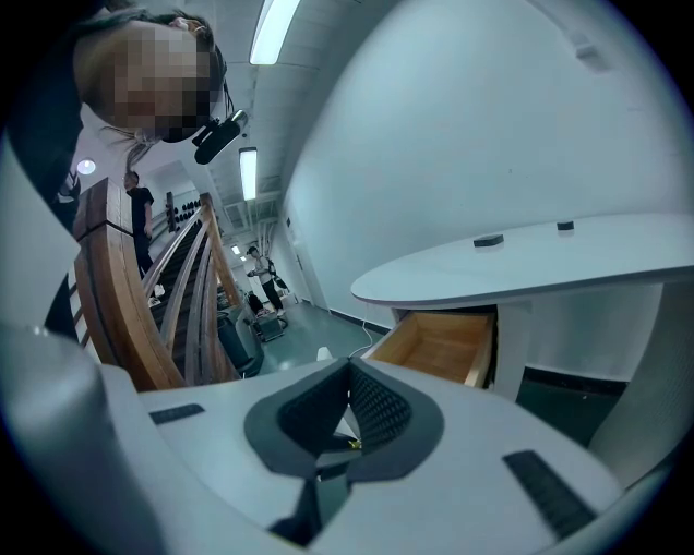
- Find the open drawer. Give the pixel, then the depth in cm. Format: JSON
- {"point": [440, 342], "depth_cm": 40.8}
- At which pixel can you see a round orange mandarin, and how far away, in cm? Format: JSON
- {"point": null, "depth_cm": null}
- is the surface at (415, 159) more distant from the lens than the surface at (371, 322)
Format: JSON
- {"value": false}
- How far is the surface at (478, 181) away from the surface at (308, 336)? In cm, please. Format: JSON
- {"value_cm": 233.0}
